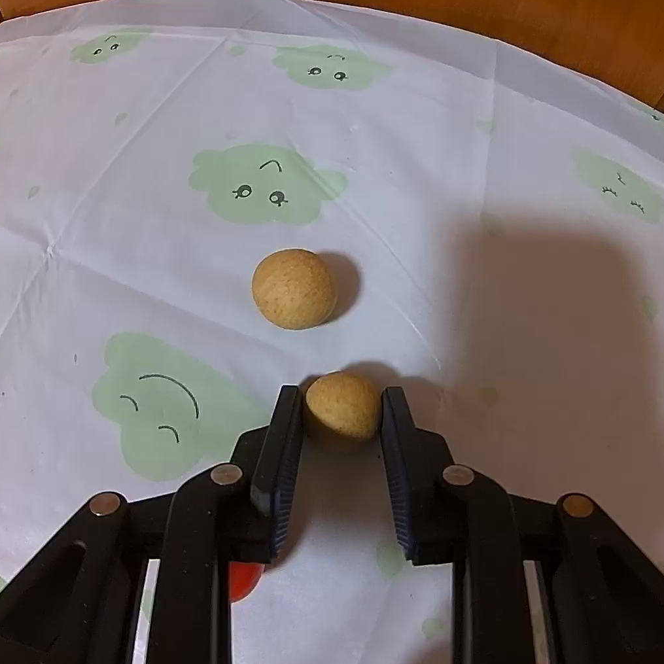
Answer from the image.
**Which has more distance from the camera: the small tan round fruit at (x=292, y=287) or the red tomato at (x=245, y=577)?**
The small tan round fruit.

